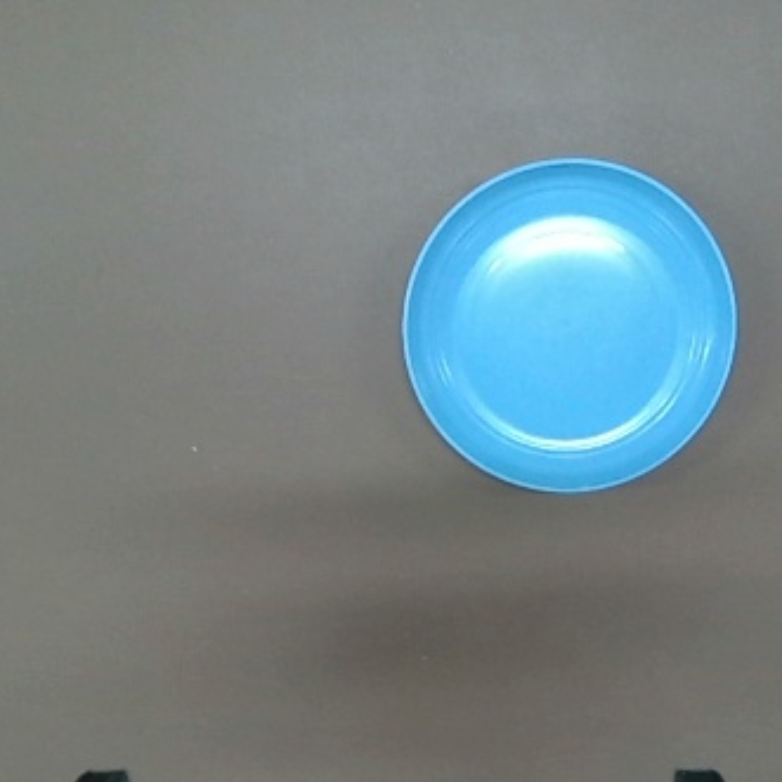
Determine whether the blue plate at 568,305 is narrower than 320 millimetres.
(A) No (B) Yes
B
